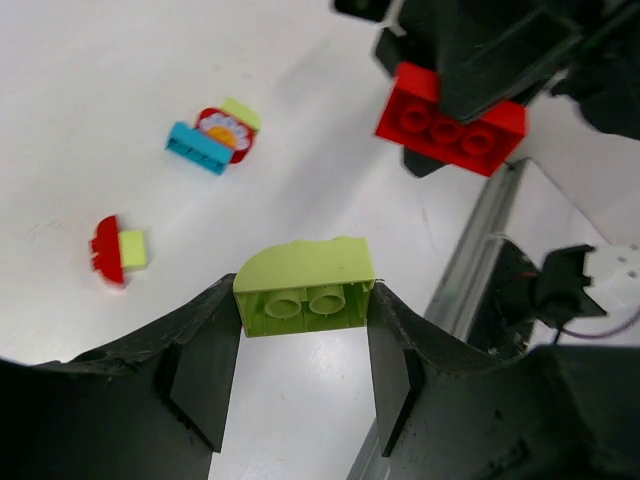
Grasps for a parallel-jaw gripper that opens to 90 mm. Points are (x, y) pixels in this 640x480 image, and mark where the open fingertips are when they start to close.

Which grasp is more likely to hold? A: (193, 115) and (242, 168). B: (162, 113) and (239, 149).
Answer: A

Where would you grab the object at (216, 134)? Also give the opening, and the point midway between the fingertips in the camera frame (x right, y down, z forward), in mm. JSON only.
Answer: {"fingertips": [[192, 114], [241, 170]], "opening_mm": 80, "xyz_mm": [-114, -112, 436]}

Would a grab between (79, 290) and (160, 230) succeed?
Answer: Yes

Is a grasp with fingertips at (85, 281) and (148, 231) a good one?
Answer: Yes

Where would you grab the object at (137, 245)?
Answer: [[76, 252], [155, 256]]

